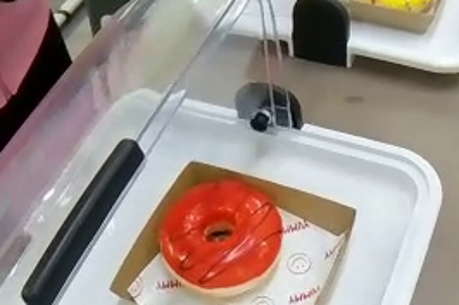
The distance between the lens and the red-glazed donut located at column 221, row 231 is 47.2 cm.
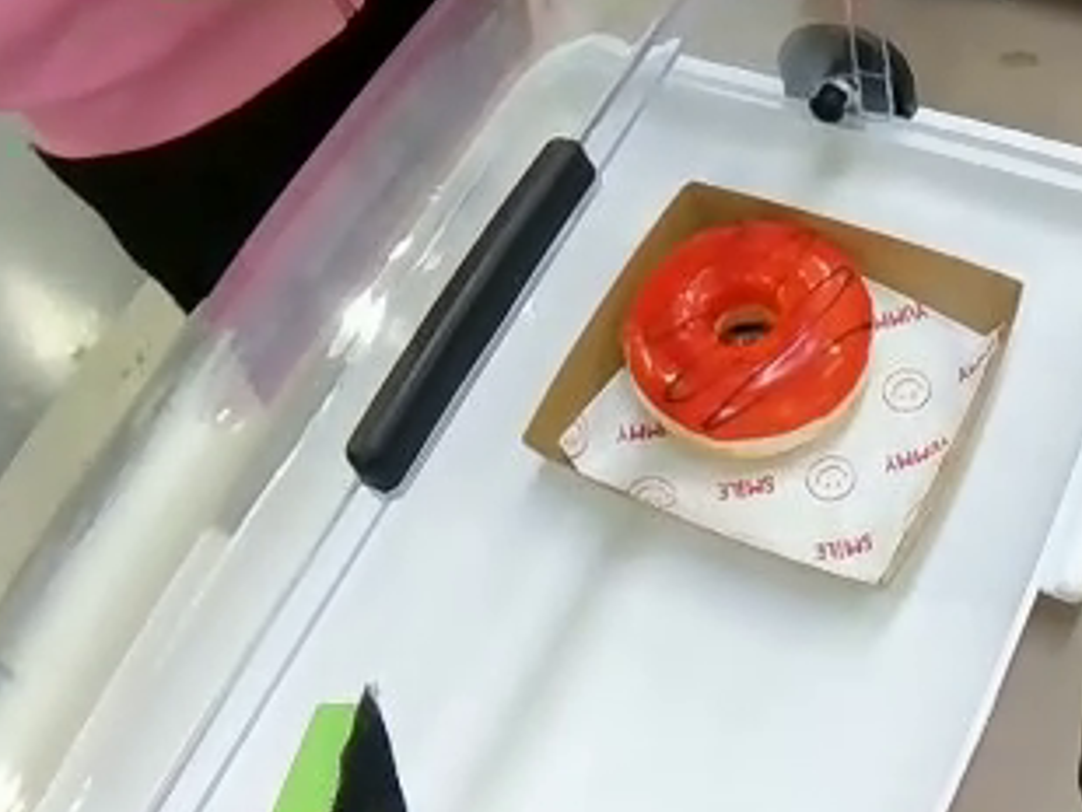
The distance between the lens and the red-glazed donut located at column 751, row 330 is 47.5 cm.
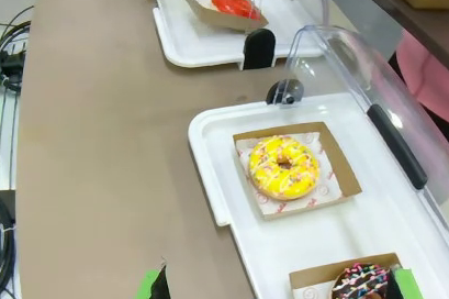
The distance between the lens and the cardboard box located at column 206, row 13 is 66.7 cm.
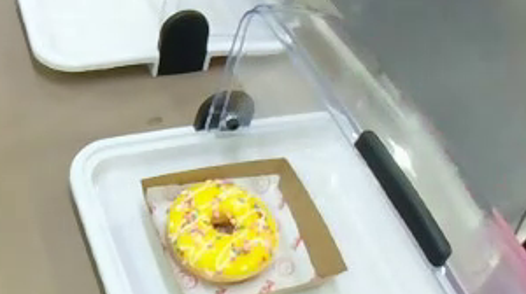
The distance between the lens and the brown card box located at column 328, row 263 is 52.0 cm.
